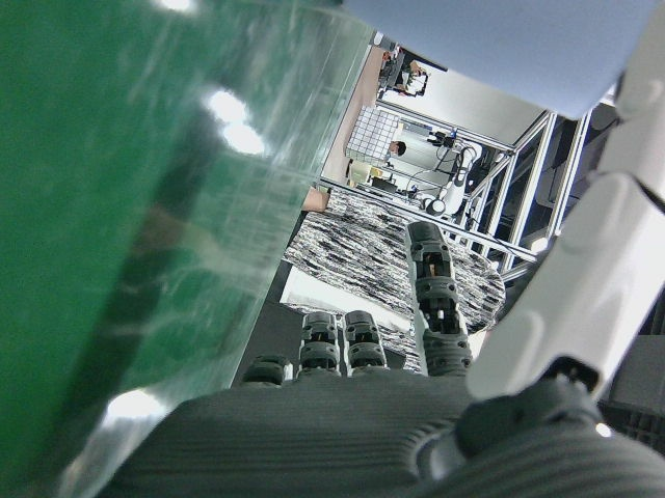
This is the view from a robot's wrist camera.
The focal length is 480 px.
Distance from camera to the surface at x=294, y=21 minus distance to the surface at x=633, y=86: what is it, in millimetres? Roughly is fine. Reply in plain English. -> Something like 32 mm.
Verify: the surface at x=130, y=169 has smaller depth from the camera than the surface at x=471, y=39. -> yes
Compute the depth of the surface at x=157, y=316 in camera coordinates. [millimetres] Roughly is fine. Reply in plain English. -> I'd estimate 94 mm.
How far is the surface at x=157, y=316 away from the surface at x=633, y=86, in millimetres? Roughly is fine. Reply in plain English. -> Roughly 91 mm in a straight line.
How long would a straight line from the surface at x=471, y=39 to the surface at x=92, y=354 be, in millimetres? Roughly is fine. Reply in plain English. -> Close to 84 mm.
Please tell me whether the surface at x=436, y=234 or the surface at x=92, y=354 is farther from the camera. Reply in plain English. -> That's the surface at x=436, y=234.
